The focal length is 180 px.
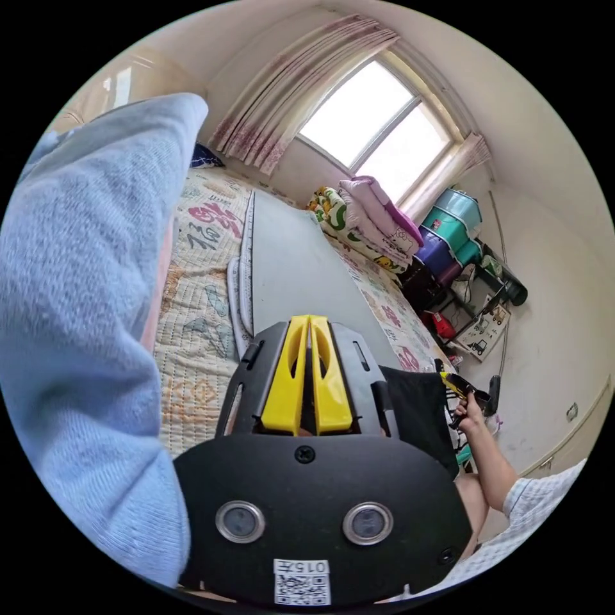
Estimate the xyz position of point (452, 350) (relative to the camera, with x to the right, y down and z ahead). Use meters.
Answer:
(1.666, 0.435, 1.664)

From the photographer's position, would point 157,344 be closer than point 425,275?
Yes

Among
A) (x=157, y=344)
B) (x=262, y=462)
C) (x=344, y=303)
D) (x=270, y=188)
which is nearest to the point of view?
(x=262, y=462)

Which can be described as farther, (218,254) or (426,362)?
(426,362)

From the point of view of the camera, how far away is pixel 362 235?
3.800 ft

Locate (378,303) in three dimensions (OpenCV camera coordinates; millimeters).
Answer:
(332, -46, 813)

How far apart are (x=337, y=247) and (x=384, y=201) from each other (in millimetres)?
484

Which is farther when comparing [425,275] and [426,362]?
[425,275]

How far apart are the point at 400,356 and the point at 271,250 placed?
1.819ft

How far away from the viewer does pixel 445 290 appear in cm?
184.1

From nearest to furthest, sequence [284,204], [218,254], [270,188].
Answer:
[218,254]
[284,204]
[270,188]

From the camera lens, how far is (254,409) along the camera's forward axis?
0.063 m

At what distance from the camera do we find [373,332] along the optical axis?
1.753 ft

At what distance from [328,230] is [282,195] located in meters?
0.730

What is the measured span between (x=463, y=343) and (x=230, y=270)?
2333 mm

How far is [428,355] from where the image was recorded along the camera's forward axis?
81.8 cm

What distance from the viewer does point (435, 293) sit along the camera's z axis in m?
1.851

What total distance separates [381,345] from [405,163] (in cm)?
232.3

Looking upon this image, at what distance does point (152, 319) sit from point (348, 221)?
1182 millimetres

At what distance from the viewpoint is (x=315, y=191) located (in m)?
1.430

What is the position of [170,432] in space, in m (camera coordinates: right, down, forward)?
(-0.151, 0.129, 0.133)

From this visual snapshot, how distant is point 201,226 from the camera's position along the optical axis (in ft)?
1.295

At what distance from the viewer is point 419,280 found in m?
1.710
